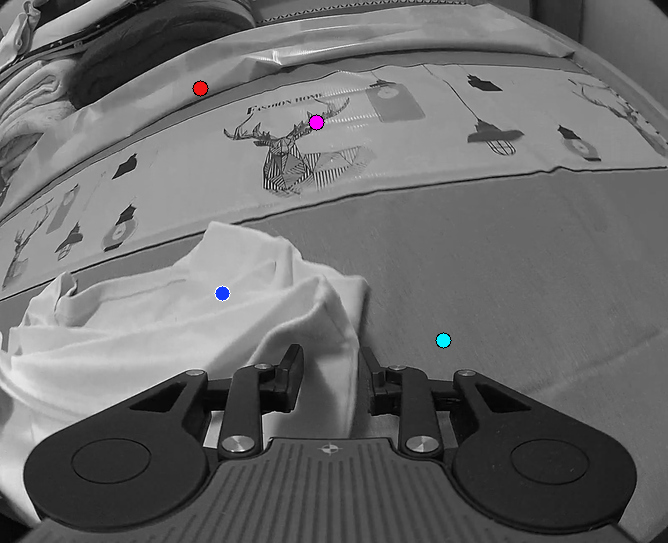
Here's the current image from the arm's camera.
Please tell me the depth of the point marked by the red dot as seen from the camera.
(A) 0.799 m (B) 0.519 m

(B)

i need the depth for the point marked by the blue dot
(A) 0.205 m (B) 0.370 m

(A)

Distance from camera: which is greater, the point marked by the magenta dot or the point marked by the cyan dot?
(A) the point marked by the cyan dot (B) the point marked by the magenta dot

(B)

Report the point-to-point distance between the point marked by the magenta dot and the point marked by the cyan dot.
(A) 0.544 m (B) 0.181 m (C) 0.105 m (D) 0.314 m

(D)

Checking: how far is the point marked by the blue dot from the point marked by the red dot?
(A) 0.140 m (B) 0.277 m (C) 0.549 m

(C)

